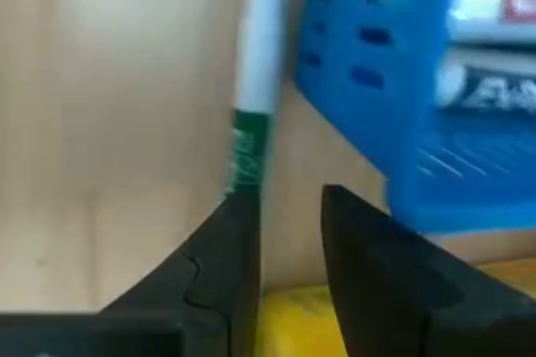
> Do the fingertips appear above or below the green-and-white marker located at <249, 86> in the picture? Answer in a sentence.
In the picture, the fingertips are below the green-and-white marker located at <249, 86>.
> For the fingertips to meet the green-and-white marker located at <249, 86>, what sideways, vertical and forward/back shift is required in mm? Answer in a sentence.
I'd say 9 millimetres left, 20 millimetres up and 16 millimetres forward.
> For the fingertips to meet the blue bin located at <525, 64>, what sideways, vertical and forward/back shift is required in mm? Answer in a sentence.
I'd say 64 millimetres right, 21 millimetres up and 35 millimetres forward.
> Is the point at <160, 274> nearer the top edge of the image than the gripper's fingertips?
No.
